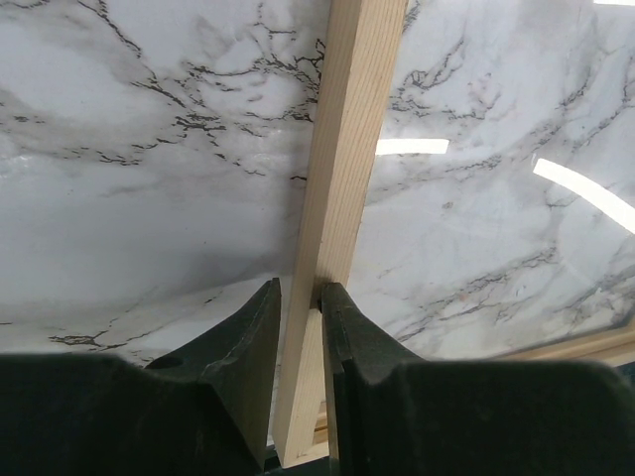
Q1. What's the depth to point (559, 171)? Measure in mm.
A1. around 201 mm

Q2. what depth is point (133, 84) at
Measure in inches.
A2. around 4.3 in

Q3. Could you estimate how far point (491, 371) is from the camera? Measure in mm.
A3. around 34 mm

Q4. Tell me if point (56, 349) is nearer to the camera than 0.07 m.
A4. no

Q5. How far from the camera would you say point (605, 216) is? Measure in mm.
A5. around 242 mm

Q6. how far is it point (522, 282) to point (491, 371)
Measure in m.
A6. around 0.236 m

